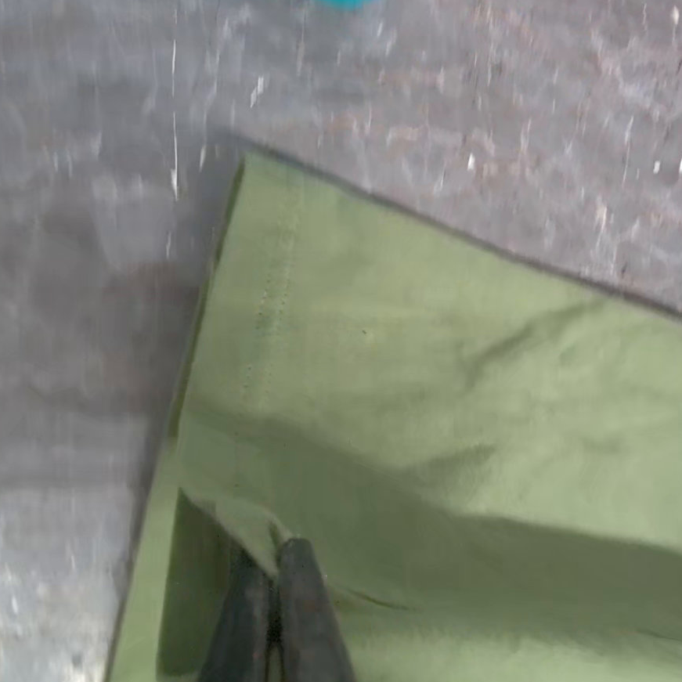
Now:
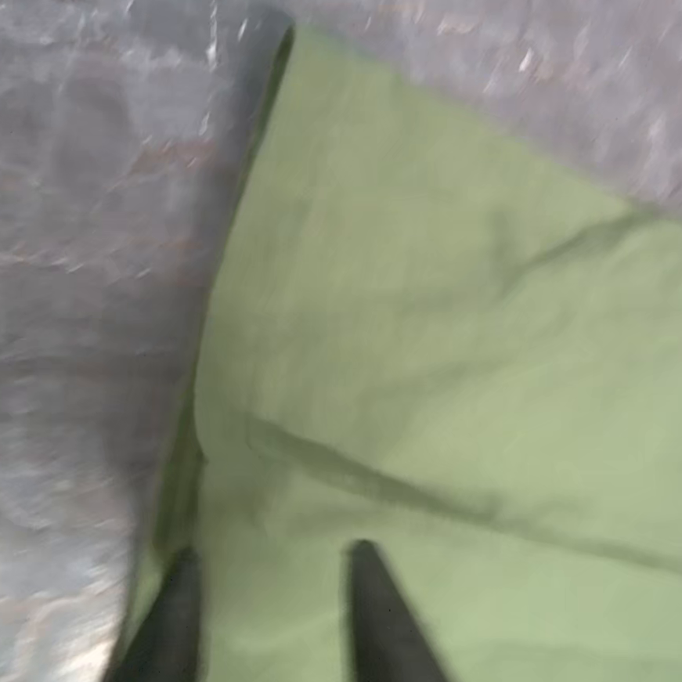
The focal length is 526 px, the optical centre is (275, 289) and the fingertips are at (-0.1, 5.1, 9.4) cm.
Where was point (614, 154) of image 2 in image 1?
[563, 239]
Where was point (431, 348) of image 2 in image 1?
[413, 442]
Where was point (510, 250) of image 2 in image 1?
[467, 343]
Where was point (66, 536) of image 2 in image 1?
[42, 639]
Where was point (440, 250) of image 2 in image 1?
[401, 349]
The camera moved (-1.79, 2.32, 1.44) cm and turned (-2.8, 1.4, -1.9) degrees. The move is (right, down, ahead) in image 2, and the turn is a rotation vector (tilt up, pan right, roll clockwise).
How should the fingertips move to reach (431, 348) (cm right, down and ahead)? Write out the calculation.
In image 1: (413, 442)
Lens distortion: small, but non-square pixels can throw off triangulation
Depth ≈ 16.2 cm
Right of the camera = (x − centre x) × depth / focal length = (431 − 275) × 16.2 / 526 = 4.8 cm
Down from the camera = (y − centre y) × depth / focal length = (348 − 289) × 16.2 / 526 = 1.8 cm
From the fingertips = (right, down, depth) − fingertips = (4.8, 1.8, 16.2) − (-0.1, 5.1, 9.4) = (4.9, -3.3, 6.8) cm
Is that point where the fingertips would close? no
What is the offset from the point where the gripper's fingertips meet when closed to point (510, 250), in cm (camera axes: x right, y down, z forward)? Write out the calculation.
In image 1: (467, 343)
Lens distortion: small, but non-square pixels can throw off triangulation
Depth ≈ 17.7 cm
Right of the camera = (x − centre x) × depth / focal length = (510 − 275) × 17.7 / 526 = 7.9 cm
Down from the camera = (y − centre y) × depth / focal length = (250 − 289) × 17.7 / 526 = -1.3 cm
From the fingertips = (right, down, depth) − fingertips = (7.9, -1.3, 17.7) − (-0.1, 5.1, 9.4) = (8.0, -6.4, 8.3) cm
Is that point where the fingertips would close? no
